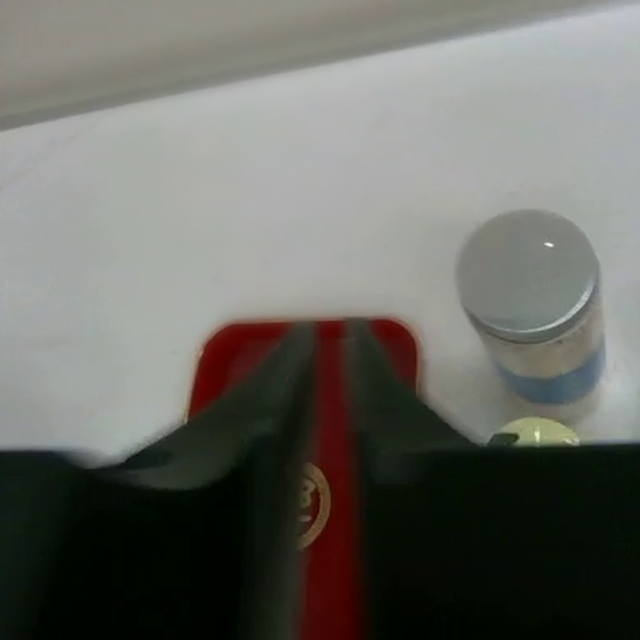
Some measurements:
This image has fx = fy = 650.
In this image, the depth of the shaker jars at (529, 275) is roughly 0.263 metres.
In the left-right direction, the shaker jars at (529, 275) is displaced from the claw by 0.078 metres to the right.
